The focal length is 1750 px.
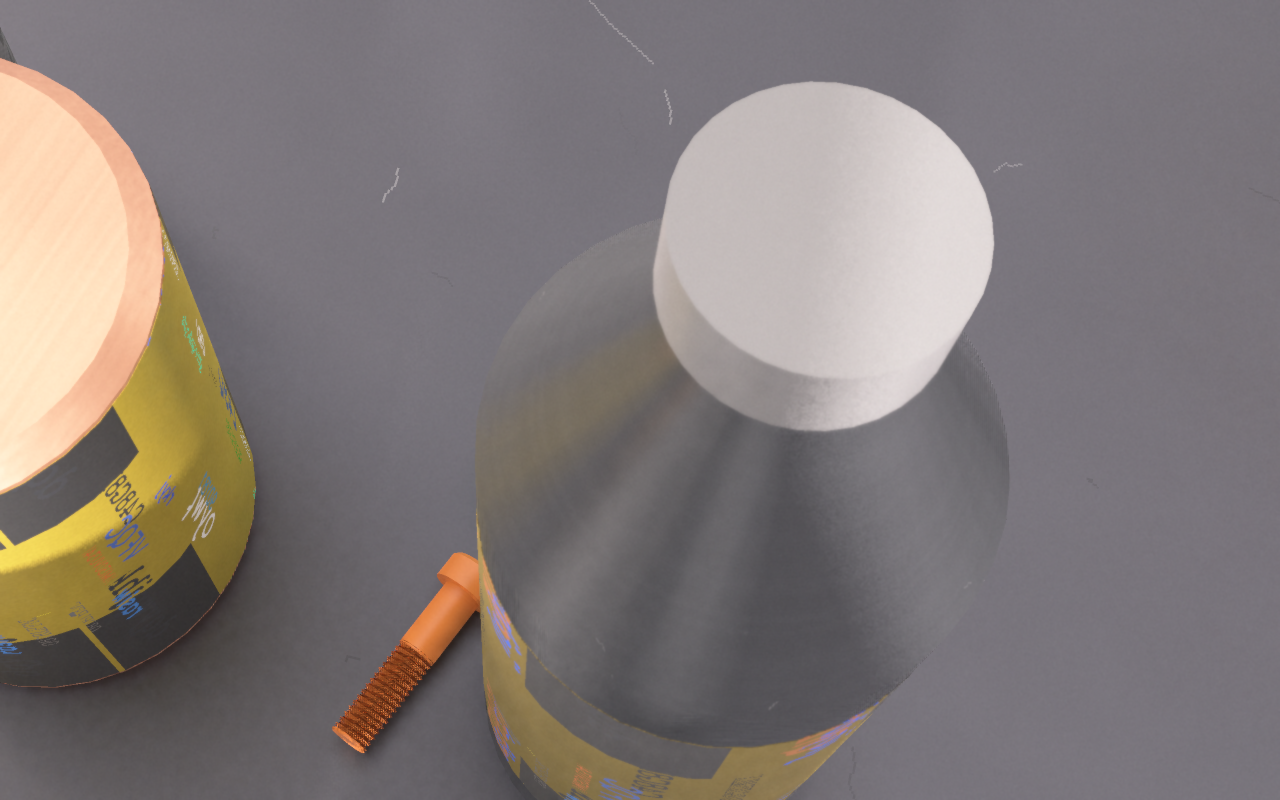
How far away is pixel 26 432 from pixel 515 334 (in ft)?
0.24

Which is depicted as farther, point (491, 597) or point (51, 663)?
point (51, 663)

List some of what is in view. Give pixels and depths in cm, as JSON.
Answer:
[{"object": "bottle", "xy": [739, 467], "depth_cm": 17.6}]

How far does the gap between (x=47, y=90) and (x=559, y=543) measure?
11.5cm

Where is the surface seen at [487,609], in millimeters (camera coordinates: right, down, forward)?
(-21, 29, 246)

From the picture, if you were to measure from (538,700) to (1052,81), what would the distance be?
0.725 ft

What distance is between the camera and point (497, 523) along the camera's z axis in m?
0.21

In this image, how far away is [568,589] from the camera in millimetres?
199

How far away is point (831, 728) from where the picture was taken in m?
0.22

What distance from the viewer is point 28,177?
249mm

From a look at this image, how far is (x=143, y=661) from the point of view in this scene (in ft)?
1.08

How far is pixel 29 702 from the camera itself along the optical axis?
0.33 meters

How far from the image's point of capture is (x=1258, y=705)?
348mm

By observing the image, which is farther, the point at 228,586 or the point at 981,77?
the point at 981,77

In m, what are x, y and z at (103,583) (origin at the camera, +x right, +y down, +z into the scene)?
(-0.087, 0.030, 0.285)

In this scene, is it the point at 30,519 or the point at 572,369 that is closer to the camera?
the point at 572,369

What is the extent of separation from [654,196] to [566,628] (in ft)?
0.63

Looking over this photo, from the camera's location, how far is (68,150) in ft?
0.82
